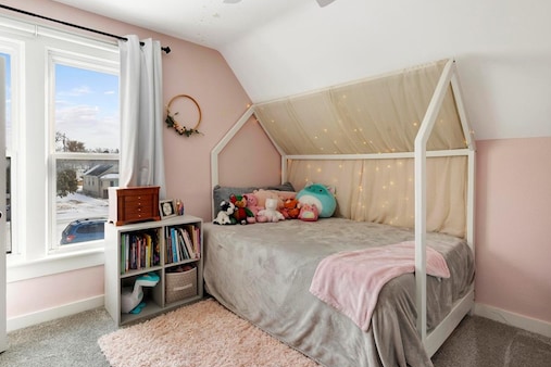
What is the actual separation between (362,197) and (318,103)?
40.6 inches

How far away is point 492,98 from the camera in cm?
228

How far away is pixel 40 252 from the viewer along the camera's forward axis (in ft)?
7.27

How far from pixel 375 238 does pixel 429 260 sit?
0.49 m

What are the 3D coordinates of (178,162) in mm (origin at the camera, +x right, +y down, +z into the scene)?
(-956, -209, 2928)

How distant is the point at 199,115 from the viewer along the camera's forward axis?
10.0ft

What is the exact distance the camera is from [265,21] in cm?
254

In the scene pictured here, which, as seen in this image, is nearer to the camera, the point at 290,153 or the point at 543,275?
the point at 543,275

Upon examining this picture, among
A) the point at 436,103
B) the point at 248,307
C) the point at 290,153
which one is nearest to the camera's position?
the point at 436,103

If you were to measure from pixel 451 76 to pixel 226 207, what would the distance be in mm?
2062

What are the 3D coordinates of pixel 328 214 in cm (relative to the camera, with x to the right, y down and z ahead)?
(53, 32, 322)

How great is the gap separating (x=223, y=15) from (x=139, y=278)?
2.25m

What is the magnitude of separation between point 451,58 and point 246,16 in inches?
61.4

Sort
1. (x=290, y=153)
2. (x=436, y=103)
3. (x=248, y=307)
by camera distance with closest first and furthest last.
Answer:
1. (x=436, y=103)
2. (x=248, y=307)
3. (x=290, y=153)

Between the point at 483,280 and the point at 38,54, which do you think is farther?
the point at 483,280

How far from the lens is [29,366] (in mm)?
1709

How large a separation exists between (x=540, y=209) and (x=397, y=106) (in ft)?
4.01

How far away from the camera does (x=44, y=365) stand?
1725 mm

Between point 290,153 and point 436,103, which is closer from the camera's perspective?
point 436,103

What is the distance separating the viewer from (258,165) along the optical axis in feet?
11.9

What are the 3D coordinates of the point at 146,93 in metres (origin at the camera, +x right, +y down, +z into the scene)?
(-1.13, -0.78, 2.56)

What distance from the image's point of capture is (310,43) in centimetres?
258

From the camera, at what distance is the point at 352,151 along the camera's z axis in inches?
127
